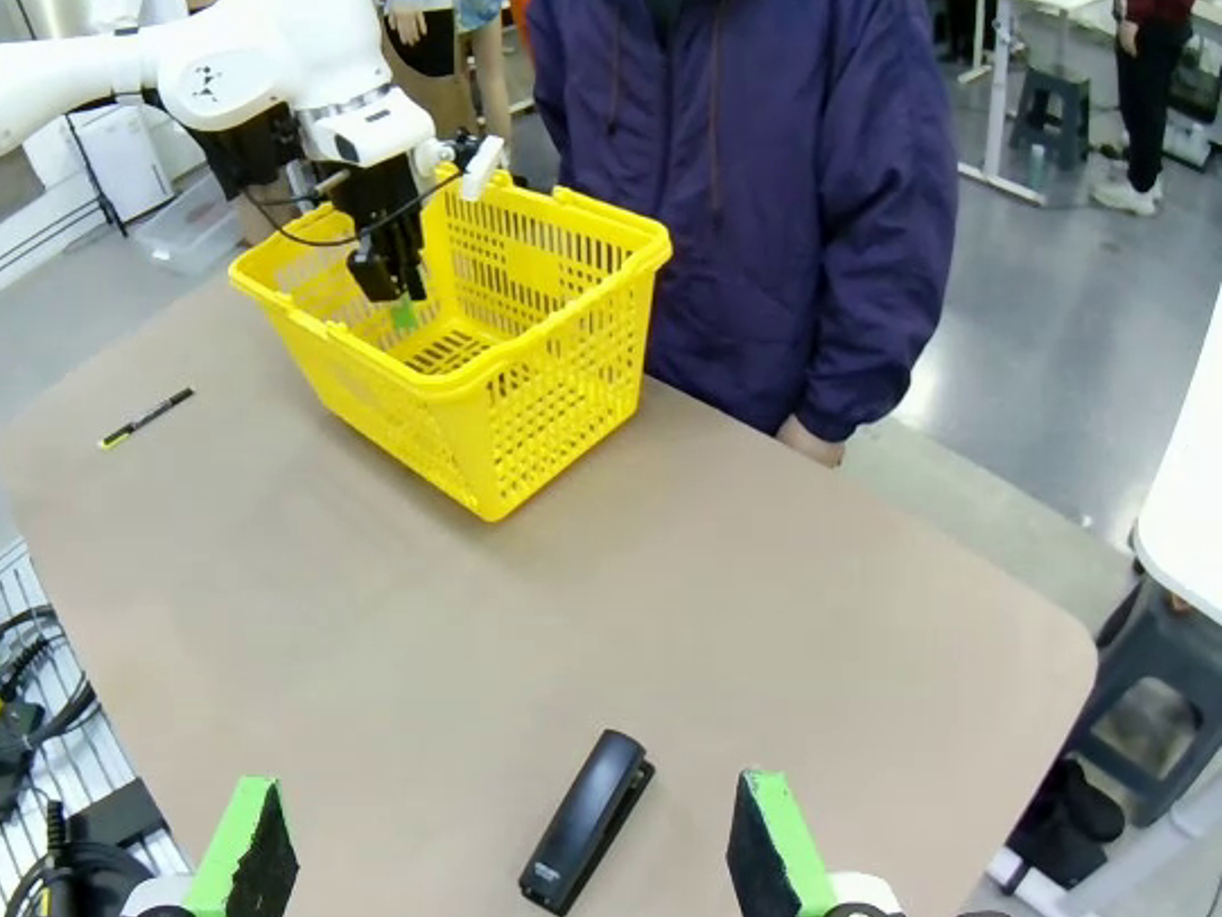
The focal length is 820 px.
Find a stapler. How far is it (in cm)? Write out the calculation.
Pixel: (590, 823)
Edges: (536, 905), (634, 742)
Size in pixels = √((634 − 536)² + (905 − 742)²) = 190 px
Real size ≈ 11.7 cm
Distance = focal length × real size ÷ size in pixels = 820 × 11.7 ÷ 190 = 50.5 cm
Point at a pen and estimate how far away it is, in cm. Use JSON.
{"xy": [143, 418], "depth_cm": 93.1}
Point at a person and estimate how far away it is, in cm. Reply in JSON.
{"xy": [748, 179], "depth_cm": 61.0}
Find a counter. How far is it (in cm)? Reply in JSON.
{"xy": [457, 678], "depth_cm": 61.0}
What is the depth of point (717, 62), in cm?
56.4
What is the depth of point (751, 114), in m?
0.574
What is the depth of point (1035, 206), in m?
2.523
